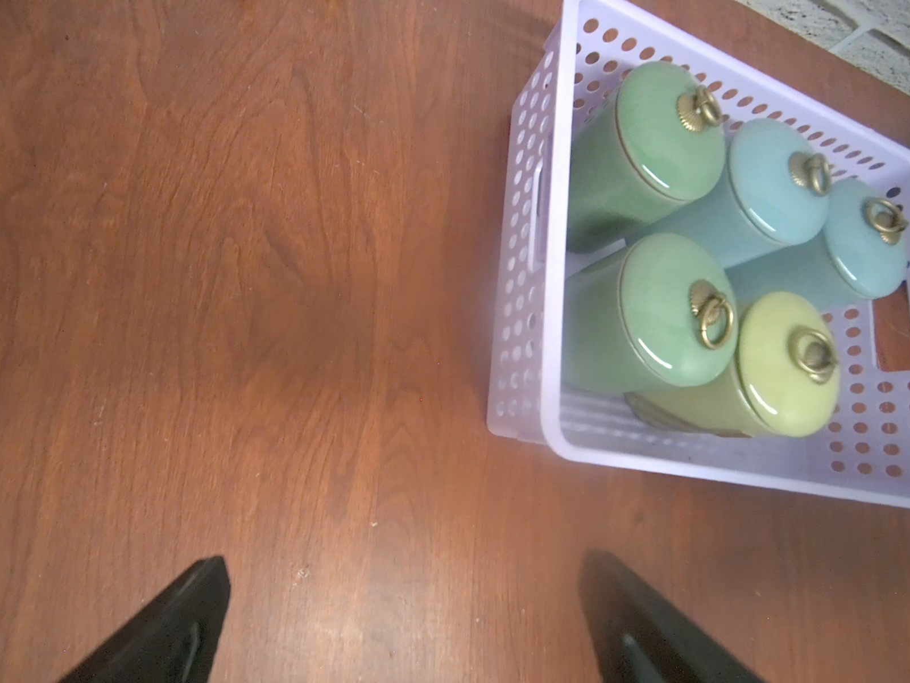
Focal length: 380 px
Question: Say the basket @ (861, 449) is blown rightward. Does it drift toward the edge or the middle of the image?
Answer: The edge.

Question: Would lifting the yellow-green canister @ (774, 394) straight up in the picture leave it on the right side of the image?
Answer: Yes.

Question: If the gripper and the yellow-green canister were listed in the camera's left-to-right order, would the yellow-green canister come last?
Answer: Yes.

